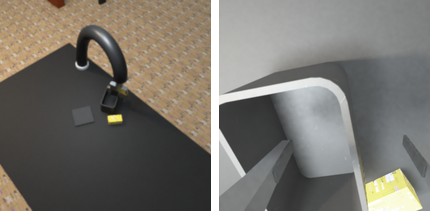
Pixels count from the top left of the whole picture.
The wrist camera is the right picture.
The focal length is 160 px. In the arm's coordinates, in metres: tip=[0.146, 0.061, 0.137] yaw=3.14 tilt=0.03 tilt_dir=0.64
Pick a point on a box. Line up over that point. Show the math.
Box: pixel (391, 198)
Going straight down, the gripper lands at: (347, 115)
Offset right in the image ≈ 0.045 m
Offset up in the image ≈ -0.093 m
Image right, in the arm's axes = (cos(yaw), sin(yaw)) = (cos(3.14), sin(3.14)) = (-1.000, 0.002)
Image up, in the arm's axes = (-sin(yaw), cos(yaw)) = (-0.002, -1.000)
Move = offset right * image right + offset up * image up = 0.045 * (-1.000, 0.002) + (-0.093) * (-0.002, -1.000) = (-0.045, 0.093) m
New position = tip + move = (0.146, 0.061) + (-0.045, 0.093) = (0.101, 0.154) m
Distance to move = sqrt((-0.045)^2 + 0.093^2) = 0.103 m
Lined up before moving (within 0.02 m)? 0.103 >= 0.02, so no
